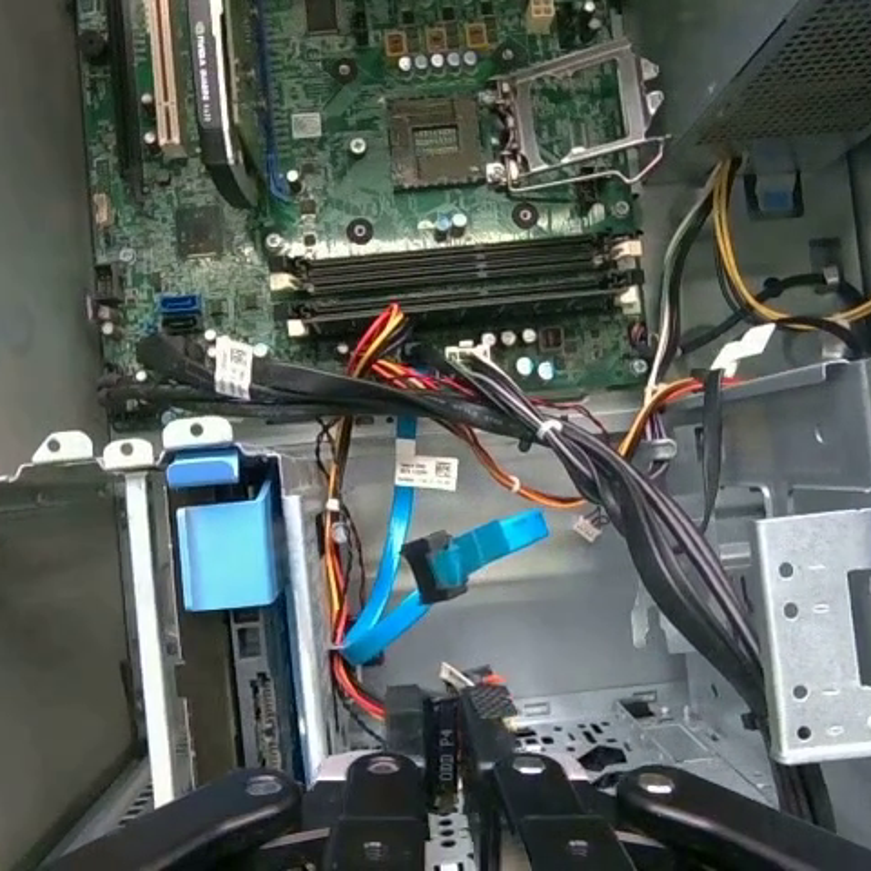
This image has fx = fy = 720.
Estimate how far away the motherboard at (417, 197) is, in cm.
32.4
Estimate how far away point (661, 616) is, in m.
0.28
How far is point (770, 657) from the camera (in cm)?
17.7
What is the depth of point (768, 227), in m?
0.34
